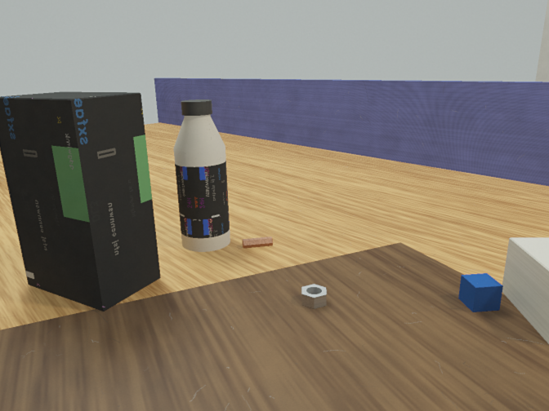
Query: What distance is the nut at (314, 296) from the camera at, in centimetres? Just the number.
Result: 34.6
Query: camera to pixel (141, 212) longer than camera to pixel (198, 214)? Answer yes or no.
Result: No
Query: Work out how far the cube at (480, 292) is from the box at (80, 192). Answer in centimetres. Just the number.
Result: 30.3
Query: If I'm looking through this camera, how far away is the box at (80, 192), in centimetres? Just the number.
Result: 32.0
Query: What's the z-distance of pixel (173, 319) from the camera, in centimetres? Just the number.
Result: 33.6
